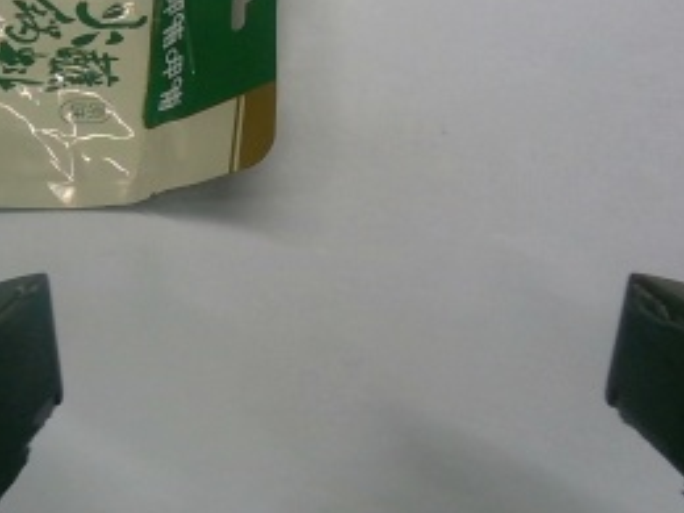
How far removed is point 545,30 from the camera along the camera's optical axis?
0.210 metres

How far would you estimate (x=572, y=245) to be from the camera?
16.8 cm

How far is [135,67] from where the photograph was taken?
189mm

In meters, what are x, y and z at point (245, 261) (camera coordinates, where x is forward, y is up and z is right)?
(0.162, -0.002, -0.028)

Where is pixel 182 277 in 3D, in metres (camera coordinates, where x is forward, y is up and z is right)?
(0.159, -0.006, -0.046)

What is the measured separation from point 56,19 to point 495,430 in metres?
0.195

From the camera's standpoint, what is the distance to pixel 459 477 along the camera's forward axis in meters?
0.138

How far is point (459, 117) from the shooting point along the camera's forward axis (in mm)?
190

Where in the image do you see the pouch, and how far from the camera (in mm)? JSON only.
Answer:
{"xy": [27, 80], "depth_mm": 179}

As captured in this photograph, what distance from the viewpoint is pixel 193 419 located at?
141 mm

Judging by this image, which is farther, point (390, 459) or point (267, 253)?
point (267, 253)

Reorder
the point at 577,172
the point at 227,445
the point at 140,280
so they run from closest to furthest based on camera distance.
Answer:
the point at 227,445 < the point at 140,280 < the point at 577,172

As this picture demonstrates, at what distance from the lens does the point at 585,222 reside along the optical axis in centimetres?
17.2

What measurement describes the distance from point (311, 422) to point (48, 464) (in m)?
0.066

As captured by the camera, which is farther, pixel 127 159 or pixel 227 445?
pixel 127 159

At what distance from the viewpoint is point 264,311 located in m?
0.155

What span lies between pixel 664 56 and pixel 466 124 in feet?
0.247
